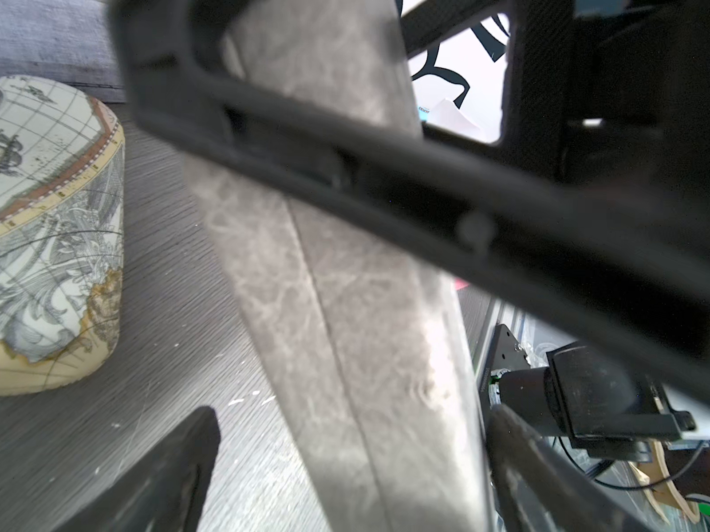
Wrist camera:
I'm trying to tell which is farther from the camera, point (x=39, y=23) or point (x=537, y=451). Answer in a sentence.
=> I'd go with point (x=39, y=23).
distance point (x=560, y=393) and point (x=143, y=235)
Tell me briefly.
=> Around 36.1cm.
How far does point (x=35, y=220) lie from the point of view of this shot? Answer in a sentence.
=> The camera is 12.8cm from point (x=35, y=220).
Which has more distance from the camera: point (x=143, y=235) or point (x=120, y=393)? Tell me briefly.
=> Farther: point (x=143, y=235)
